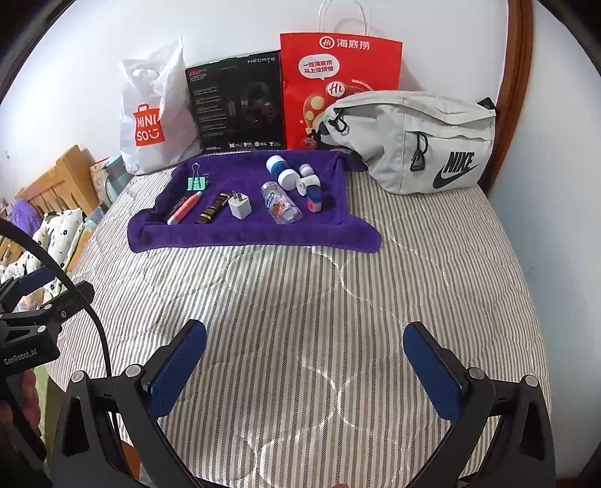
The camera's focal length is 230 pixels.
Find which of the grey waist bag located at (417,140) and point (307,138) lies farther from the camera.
point (307,138)
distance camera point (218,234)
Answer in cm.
30.6
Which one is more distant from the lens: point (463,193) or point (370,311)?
point (463,193)
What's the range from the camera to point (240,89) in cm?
37.4
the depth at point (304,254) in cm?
31.3
